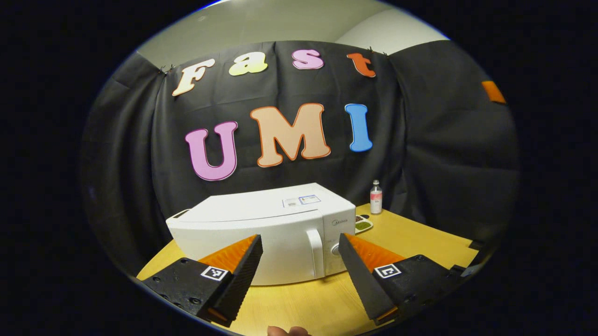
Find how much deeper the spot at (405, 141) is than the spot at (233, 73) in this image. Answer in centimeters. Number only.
16.2
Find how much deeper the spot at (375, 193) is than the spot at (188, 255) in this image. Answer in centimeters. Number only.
38.3
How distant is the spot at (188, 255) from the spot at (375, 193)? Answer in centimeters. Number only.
70.1
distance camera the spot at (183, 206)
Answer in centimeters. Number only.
60.4
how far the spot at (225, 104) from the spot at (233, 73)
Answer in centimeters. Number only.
23.4
